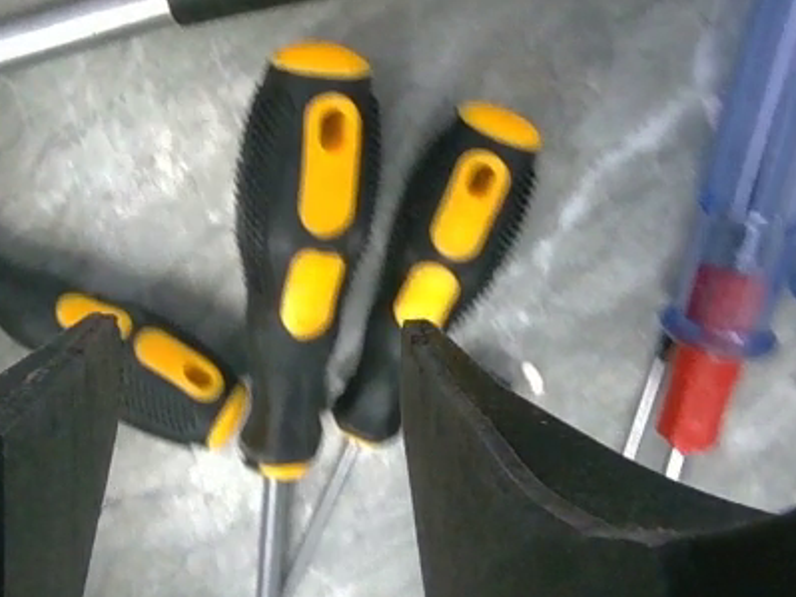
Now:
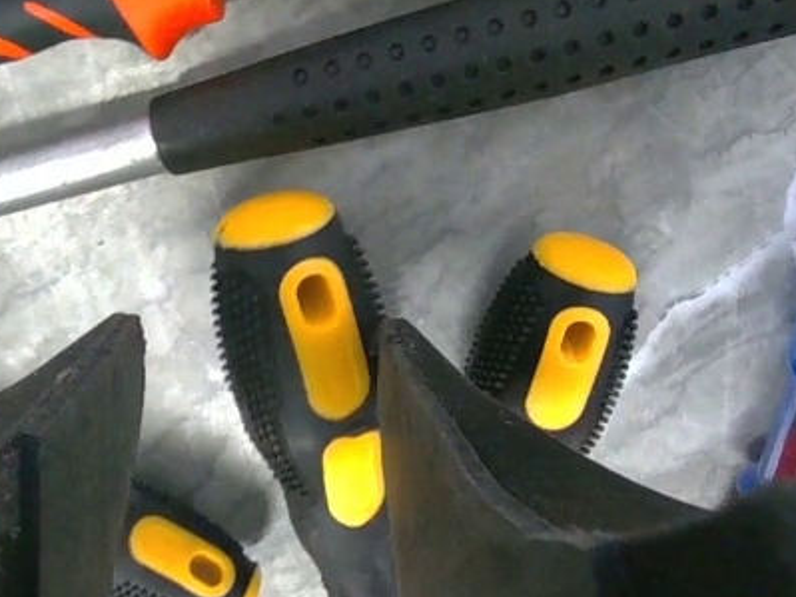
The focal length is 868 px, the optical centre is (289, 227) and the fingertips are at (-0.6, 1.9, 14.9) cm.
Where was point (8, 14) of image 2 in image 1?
out of view
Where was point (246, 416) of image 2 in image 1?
[233, 230]
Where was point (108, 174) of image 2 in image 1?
[129, 26]
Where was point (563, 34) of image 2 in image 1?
out of view
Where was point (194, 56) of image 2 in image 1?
out of view
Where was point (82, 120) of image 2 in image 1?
out of view
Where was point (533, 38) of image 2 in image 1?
out of view
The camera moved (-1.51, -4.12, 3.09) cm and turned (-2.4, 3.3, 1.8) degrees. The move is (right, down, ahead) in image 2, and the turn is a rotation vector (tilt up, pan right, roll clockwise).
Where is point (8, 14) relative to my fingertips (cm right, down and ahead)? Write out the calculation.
Match in image 1: out of view, so can't triangulate
Depth ≈ 14.0 cm
Right of the camera = (x - centre x) · depth / focal length = (8 - 289) · 14.0 / 868 = -4.5 cm
Down from the camera = (y - centre y) · depth / focal length = (14 - 227) · 14.0 / 868 = -3.4 cm
From the fingertips = (right, down, depth) - fingertips = (-4.5, -3.4, 14.0) - (-0.6, 1.9, 14.9) = (-3.9, -5.3, -0.9) cm
Is that point where the fingertips would close? no
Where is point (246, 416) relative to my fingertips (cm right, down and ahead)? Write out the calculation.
Match in image 1: (233, 230)
Lens distortion: small
Without the rotation = (233, 230) rotated by (2.4, -3.3, -1.8) degrees = (182, 196)
Shift in y = 196 - 416 = -220 px
Pixels from centre = 196 - 227 = -31 px
Depth = (focal length · move down - pixels from centre · move ahead) / shift = (868 · (-4.12) - (-31) · 3.09) / (-220) = (-3576.16 - (-95.79)) / (-220) = -3480.37 / (-220) = 15.8 cm
Right of the camera = (x - centre x) · depth / focal length = (246 - 289) · 15.8 / 868 = -0.8 cm
Down from the camera = (y - centre y) · depth / focal length = (416 - 227) · 15.8 / 868 = 3.4 cm
From the fingertips = (right, down, depth) - fingertips = (-0.8, 3.4, 15.8) - (-0.6, 1.9, 14.9) = (-0.2, 1.5, 0.9) cm
Is that point where the fingertips would close? maybe
